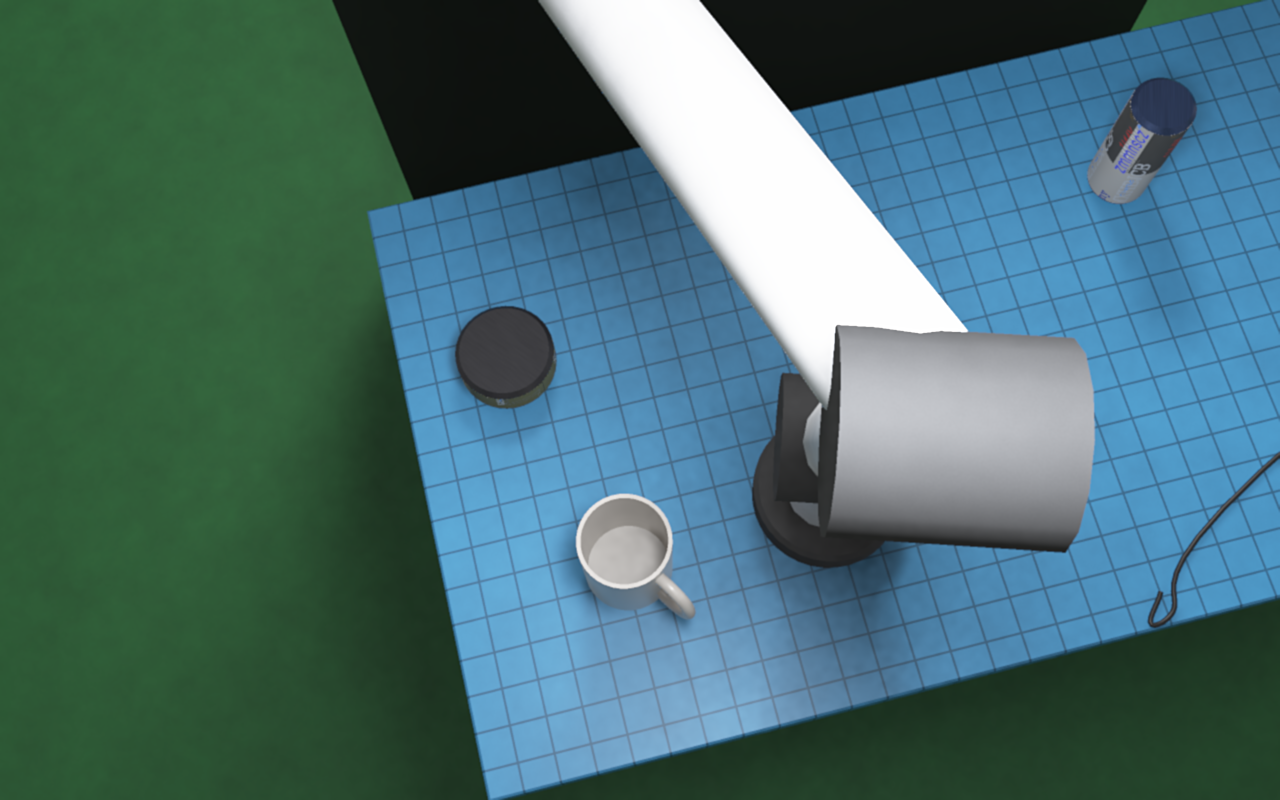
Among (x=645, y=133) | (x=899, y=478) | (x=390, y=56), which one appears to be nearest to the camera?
(x=899, y=478)

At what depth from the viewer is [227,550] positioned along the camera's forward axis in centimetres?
191.7

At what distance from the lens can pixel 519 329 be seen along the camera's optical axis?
1.18m

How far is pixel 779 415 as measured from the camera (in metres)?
1.01

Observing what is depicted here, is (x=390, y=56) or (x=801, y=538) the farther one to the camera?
(x=390, y=56)

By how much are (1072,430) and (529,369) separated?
2.187ft

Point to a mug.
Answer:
(630,555)

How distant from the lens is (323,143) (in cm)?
211.0

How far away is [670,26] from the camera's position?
28.42 inches

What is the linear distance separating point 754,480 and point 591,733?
244 mm

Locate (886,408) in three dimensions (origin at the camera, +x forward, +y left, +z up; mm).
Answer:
(562, -101, -3)

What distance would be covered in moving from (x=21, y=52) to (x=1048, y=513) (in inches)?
81.20

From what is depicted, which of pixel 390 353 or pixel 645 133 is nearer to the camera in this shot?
pixel 645 133

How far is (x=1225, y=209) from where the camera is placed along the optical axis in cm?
123.3

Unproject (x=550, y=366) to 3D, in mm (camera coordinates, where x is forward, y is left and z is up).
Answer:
(1170, 76, 29)

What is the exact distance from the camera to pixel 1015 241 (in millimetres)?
1229

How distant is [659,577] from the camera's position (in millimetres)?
1055

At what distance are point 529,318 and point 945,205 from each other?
15.37 inches
